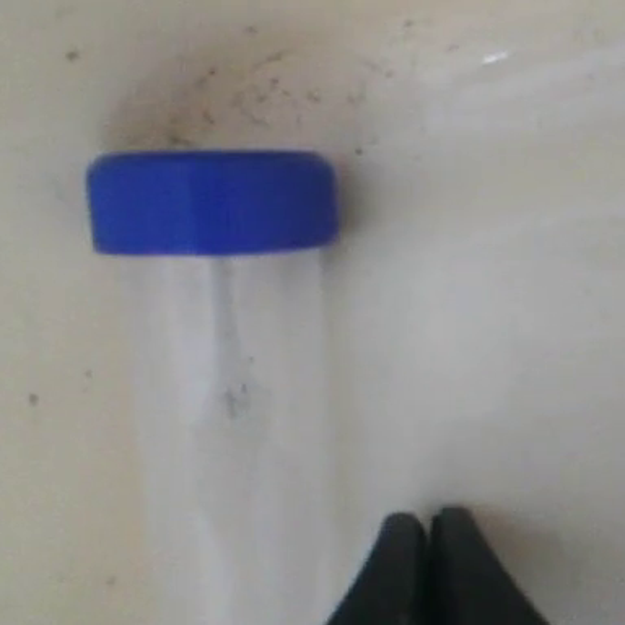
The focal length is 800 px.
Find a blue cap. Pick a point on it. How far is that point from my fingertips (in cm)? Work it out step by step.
Where the fingertips would meet: at (423, 570), depth ≈ 12.0 cm
Blue cap: at (157, 202), depth ≈ 9.6 cm
Ahead = object depth - fingertip depth = 9.6 - 12.0 = -2.4 cm
Right of the fingertips ≈ -3.2 cm
Down from the fingertips ≈ -5.0 cm
Distance = √(ahead² + right² + down²) = √((-2.4)² + (-3.2)² + (-5.0)²) = 6.4 cm
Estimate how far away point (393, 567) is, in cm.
9.7
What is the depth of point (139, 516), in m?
0.133
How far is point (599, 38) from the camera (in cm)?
10.0
